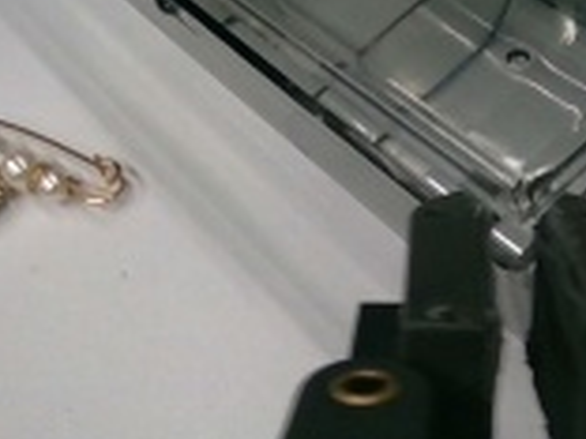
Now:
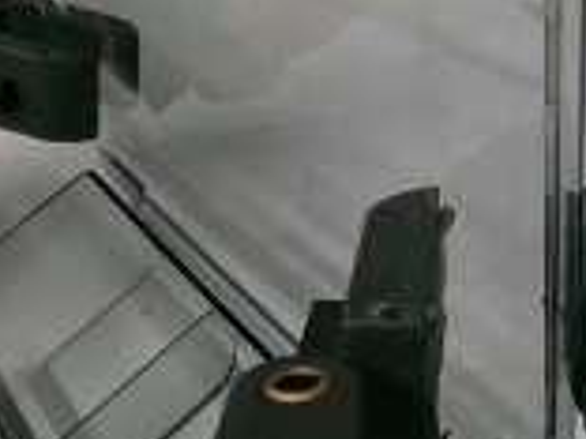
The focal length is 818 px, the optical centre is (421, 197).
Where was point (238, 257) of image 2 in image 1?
out of view
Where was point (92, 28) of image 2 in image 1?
out of view
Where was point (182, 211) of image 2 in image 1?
out of view
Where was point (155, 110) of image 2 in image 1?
out of view
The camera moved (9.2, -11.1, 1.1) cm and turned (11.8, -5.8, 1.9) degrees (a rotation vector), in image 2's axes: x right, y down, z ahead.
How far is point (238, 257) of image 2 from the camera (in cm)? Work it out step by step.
Same point in image 1: out of view, so can't triangulate
Depth by eye ≈ 19.6 cm
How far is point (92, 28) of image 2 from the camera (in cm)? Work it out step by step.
Same point in image 1: out of view, so can't triangulate
Depth by eye ≈ 21.3 cm
